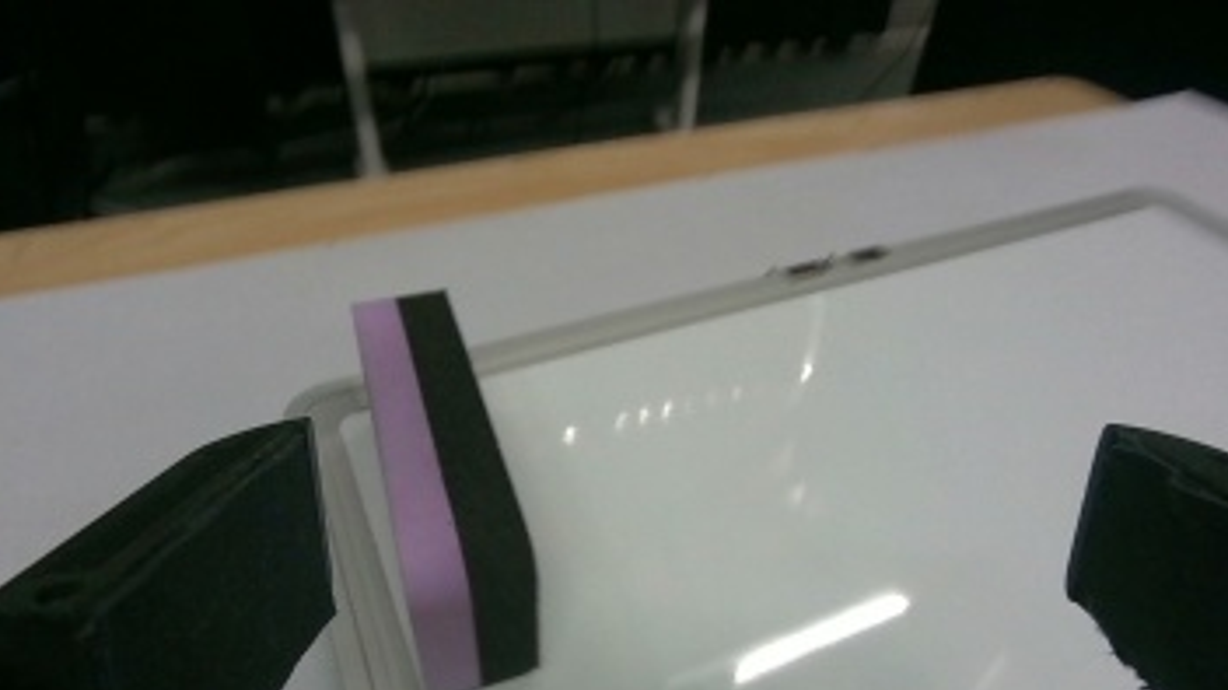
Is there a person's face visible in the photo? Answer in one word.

No

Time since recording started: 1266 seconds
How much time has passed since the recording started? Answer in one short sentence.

1266 seconds have passed since the recording started.

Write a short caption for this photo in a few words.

Purple-and-black eraser on a whiteboard

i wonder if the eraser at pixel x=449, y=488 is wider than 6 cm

No

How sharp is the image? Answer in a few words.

Soft and somewhat blurry

